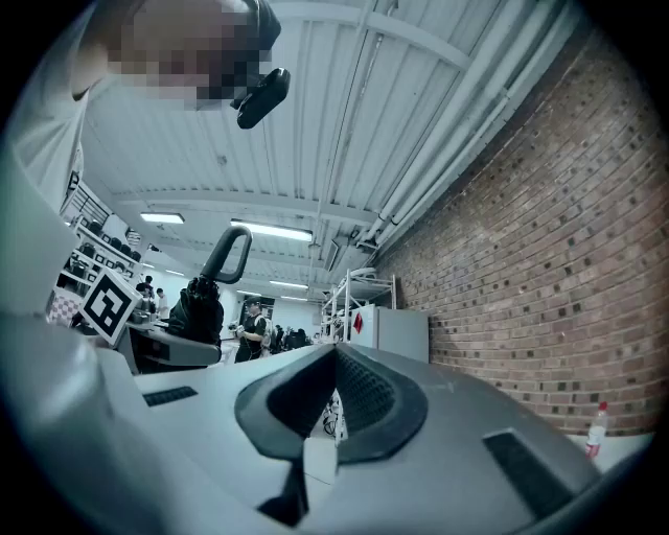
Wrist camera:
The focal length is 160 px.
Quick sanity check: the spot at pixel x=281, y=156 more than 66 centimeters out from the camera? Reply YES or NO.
YES
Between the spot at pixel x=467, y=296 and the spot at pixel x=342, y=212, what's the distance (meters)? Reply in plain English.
distance from the spot at pixel x=467, y=296 to the spot at pixel x=342, y=212 is roughly 1.714 meters
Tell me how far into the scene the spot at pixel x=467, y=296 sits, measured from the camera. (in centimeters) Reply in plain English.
The spot at pixel x=467, y=296 has a depth from the camera of 95.0 centimeters.
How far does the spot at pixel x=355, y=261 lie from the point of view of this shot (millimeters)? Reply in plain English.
Measured from the camera, the spot at pixel x=355, y=261 is 2955 millimeters away.
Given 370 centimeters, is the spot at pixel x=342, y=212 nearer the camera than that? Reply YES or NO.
YES
